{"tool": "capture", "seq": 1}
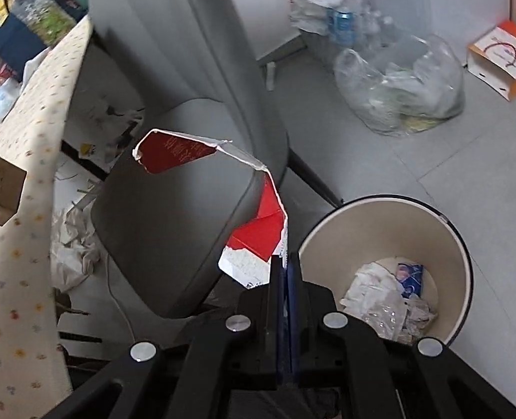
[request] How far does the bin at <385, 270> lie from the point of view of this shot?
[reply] 0.560 meters.
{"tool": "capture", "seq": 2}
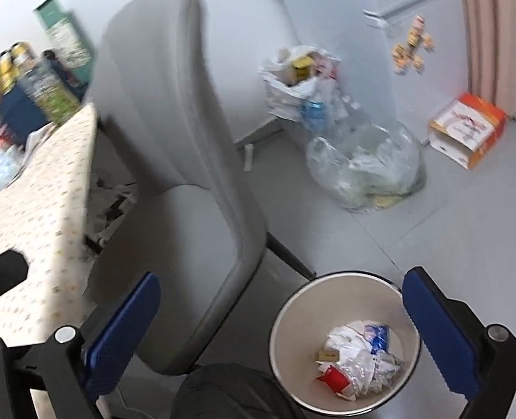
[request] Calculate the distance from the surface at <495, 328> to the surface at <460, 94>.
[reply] 1.233 meters.
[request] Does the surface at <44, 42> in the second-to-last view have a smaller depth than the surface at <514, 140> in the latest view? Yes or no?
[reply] Yes.
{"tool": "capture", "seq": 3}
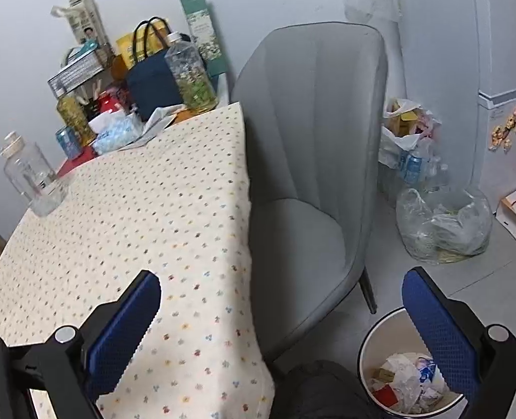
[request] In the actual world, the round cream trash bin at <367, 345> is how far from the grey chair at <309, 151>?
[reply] 0.472 meters.
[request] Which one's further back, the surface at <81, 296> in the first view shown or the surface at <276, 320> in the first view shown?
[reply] The surface at <81, 296> in the first view shown.
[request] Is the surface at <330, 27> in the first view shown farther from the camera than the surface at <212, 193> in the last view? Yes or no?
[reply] Yes.
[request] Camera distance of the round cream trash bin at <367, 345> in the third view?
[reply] 0.538 meters.
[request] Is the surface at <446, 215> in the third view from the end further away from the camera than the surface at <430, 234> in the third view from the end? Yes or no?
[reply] Yes.
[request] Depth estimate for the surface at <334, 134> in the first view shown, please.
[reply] 0.963 meters.
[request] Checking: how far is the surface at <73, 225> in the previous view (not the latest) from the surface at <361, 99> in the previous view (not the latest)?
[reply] 0.997 meters.
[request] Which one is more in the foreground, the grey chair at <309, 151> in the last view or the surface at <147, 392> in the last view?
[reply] The surface at <147, 392> in the last view.
